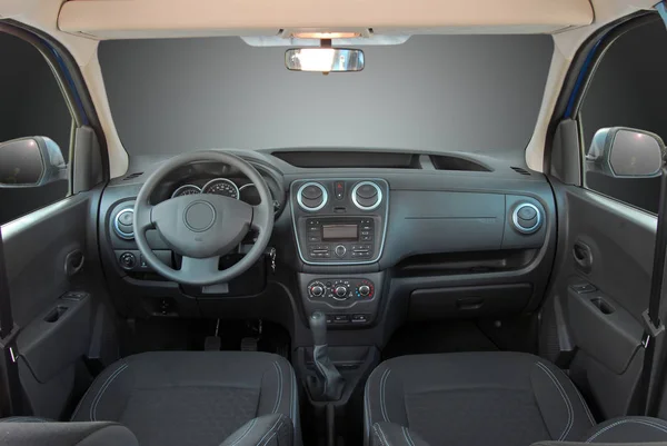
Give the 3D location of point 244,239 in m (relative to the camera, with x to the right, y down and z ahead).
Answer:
(-0.33, 0.06, 2.20)

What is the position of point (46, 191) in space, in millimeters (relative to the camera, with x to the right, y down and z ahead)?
(-2352, -255, 4887)

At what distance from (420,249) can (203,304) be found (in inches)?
37.0

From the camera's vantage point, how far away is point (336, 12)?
1.70m

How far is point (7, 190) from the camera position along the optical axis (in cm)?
490

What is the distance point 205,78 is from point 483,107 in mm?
2177

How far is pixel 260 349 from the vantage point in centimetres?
290

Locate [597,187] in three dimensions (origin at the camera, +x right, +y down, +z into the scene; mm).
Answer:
(1228, -166, 2777)

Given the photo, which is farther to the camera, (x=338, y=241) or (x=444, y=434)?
(x=338, y=241)

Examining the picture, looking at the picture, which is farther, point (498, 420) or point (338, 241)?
point (338, 241)

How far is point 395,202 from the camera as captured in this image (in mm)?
2359

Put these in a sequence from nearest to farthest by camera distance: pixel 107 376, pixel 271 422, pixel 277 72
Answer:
pixel 271 422 < pixel 107 376 < pixel 277 72

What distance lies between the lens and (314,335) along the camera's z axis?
2.30 meters

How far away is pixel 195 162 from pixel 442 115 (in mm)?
2944

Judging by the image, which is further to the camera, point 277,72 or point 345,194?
point 277,72

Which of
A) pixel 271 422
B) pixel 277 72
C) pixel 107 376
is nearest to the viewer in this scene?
pixel 271 422

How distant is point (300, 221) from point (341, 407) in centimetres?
76

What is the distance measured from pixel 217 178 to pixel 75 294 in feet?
2.25

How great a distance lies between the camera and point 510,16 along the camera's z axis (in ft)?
5.68

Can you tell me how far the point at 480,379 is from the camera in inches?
81.2

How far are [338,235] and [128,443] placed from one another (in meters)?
1.51

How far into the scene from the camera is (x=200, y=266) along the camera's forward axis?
2023 mm

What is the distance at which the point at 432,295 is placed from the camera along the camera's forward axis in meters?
2.54
